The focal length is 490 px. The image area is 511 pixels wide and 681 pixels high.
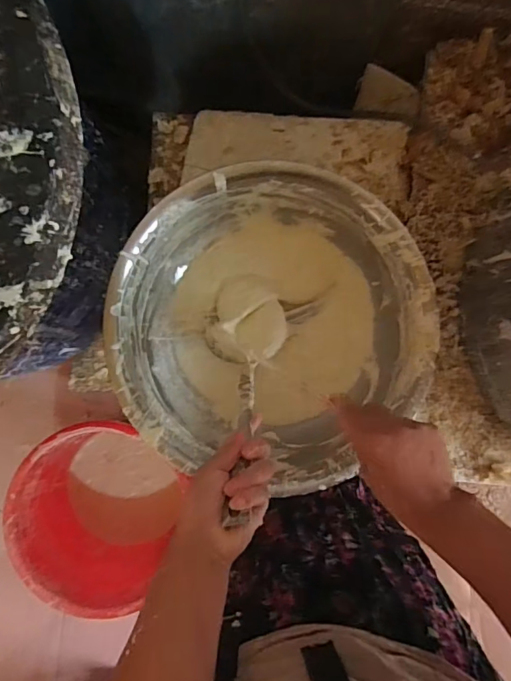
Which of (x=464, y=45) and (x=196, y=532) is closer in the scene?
(x=196, y=532)

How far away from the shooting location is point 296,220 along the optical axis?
2.215ft

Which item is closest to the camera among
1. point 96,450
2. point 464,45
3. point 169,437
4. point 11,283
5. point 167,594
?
point 167,594

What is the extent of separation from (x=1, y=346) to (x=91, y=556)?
2.886ft

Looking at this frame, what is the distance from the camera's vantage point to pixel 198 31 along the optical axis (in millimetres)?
757

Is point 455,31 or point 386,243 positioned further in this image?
point 455,31

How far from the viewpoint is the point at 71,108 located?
485 millimetres

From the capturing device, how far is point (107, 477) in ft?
3.809

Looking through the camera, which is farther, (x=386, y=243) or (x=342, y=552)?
(x=342, y=552)

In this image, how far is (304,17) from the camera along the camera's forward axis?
2.329 feet

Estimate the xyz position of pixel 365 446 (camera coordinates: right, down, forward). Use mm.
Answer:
(101, 97, 447)

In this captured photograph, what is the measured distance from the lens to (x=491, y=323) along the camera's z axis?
62.0cm

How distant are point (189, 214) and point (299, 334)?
0.736 feet

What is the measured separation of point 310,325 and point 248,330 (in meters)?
0.094

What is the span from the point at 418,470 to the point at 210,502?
18.6cm

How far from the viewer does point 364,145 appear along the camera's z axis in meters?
0.707

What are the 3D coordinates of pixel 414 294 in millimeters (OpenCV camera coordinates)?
(196, -57, 602)

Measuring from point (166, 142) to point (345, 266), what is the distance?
0.317 m

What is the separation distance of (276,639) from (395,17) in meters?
0.820

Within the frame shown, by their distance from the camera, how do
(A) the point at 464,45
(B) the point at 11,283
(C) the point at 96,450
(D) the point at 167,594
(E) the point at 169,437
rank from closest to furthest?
(D) the point at 167,594 → (B) the point at 11,283 → (E) the point at 169,437 → (A) the point at 464,45 → (C) the point at 96,450

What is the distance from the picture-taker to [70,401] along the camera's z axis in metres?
1.274

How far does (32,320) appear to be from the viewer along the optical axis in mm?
494

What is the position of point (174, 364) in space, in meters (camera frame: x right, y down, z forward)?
(-0.114, 0.034, 0.685)
